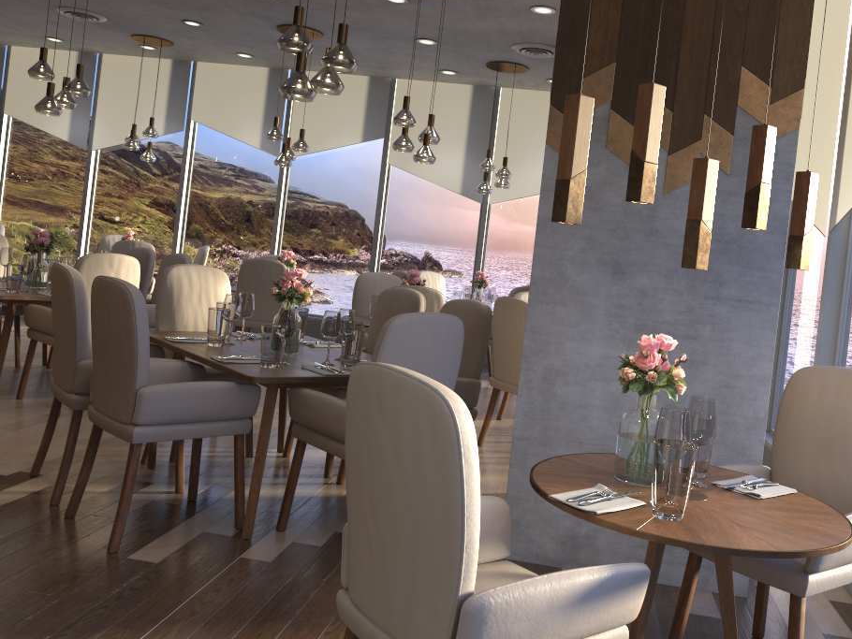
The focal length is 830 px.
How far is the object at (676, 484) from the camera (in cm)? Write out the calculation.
Edge pixels: (676, 439), (672, 521)
True size ≈ 19.8 cm
Apparent size = √((676 - 672)² + (521 - 439)²) = 82 px
Depth = focal length · true size / apparent size = 830 · 19.8 / 82 = 200.4 cm
